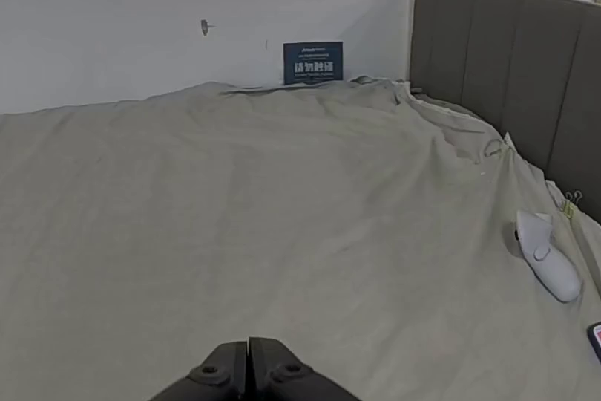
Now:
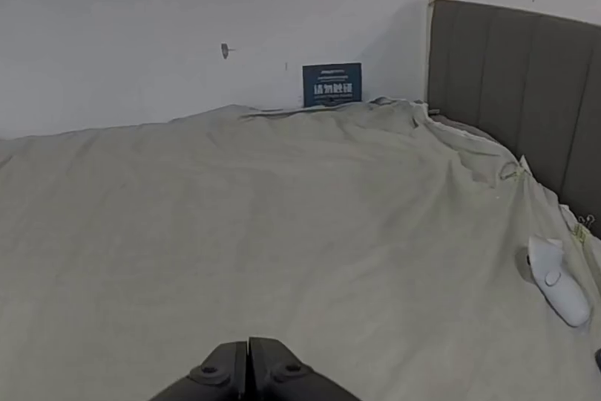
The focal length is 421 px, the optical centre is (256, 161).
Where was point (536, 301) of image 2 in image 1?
[525, 276]
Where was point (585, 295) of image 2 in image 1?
[575, 271]
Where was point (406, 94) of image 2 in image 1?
[387, 73]
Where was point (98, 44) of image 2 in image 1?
[75, 20]
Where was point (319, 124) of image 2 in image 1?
[300, 101]
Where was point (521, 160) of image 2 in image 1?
[505, 138]
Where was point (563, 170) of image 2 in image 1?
[549, 148]
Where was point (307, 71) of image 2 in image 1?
[288, 49]
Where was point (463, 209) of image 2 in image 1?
[448, 184]
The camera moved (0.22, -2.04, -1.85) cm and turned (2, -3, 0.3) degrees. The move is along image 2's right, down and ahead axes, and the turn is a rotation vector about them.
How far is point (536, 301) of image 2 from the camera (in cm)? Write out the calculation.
In image 1: (525, 276)
Lens distortion: too large to triangulate
Depth by eye ≈ 41.8 cm
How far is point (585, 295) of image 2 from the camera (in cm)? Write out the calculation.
In image 1: (575, 271)
Lens distortion: too large to triangulate
Depth by eye ≈ 38.3 cm
